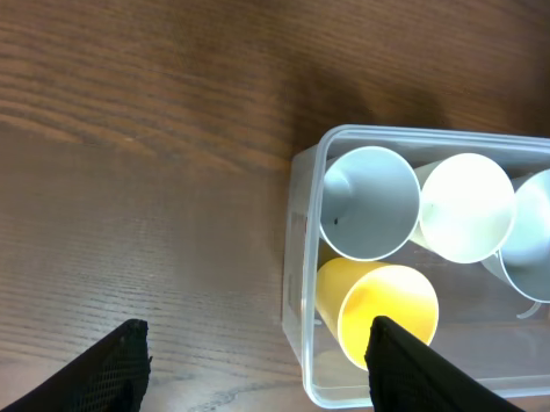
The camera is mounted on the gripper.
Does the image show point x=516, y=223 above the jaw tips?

Yep

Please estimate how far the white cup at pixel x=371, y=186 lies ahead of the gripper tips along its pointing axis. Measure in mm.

~208 millimeters

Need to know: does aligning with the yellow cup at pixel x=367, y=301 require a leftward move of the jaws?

Nope

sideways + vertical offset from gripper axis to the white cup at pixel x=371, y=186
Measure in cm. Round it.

10 centimeters to the right / 5 centimeters down

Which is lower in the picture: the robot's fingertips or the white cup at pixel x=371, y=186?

The robot's fingertips

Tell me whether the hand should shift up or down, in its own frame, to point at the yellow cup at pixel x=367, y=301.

Down

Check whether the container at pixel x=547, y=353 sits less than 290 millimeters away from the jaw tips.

Nope

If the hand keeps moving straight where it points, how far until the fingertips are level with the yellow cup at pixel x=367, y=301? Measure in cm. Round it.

~18 centimeters

